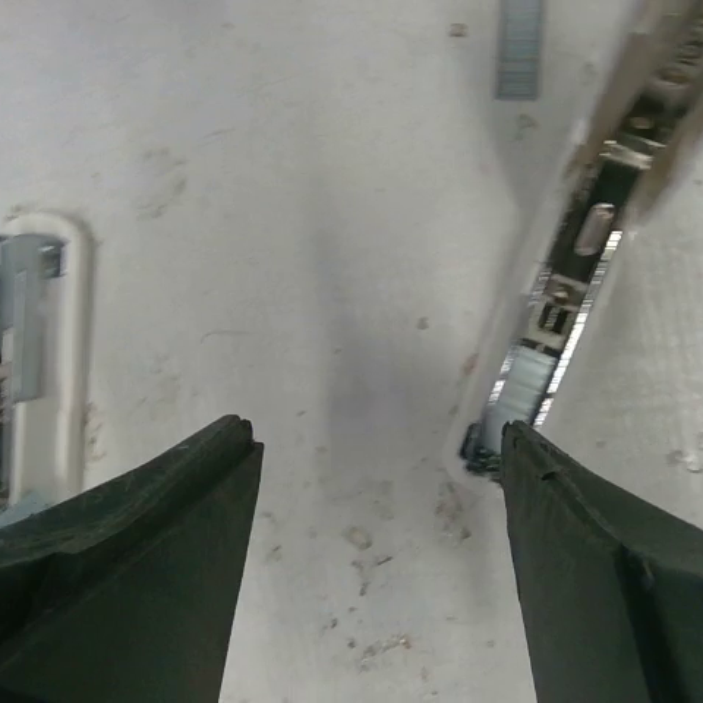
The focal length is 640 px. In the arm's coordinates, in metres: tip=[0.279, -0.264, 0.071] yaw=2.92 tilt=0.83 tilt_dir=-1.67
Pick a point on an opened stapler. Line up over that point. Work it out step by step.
Opened stapler: at (49, 368)
Spot straight below the gripper: (407, 398)
Offset right in the picture ≈ -0.124 m
Offset up in the picture ≈ 0.009 m
Picture right, in the arm's axes = (cos(yaw), sin(yaw)) = (cos(2.92), sin(2.92)) = (-0.976, 0.220)
Picture up, in the arm's axes = (-sin(yaw), cos(yaw)) = (-0.220, -0.976)
Move = offset right × picture right + offset up × picture up = -0.124 × (-0.976, 0.220) + 0.009 × (-0.220, -0.976) = (0.119, -0.036) m
Target = tip + move = (0.279, -0.264) + (0.119, -0.036) = (0.398, -0.300) m
Distance to move = √(0.119² + (-0.036)²) = 0.124 m
Lined up to begin with (within 0.02 m)? 0.124 ≥ 0.02, so no
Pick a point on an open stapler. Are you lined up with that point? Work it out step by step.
Open stapler: at (21, 337)
Spot straight below the gripper: (407, 398)
Offset right in the picture ≈ -0.123 m
Offset up in the picture ≈ 0.019 m
Picture right, in the arm's axes = (cos(yaw), sin(yaw)) = (cos(2.92), sin(2.92)) = (-0.976, 0.220)
Picture up, in the arm's axes = (-sin(yaw), cos(yaw)) = (-0.220, -0.976)
Move = offset right × picture right + offset up × picture up = -0.123 × (-0.976, 0.220) + 0.019 × (-0.220, -0.976) = (0.116, -0.046) m
Target = tip + move = (0.279, -0.264) + (0.116, -0.046) = (0.395, -0.310) m
Distance to move = √(0.116² + (-0.046)²) = 0.125 m
Lined up (within 0.02 m)? 0.125 ≥ 0.02, so no
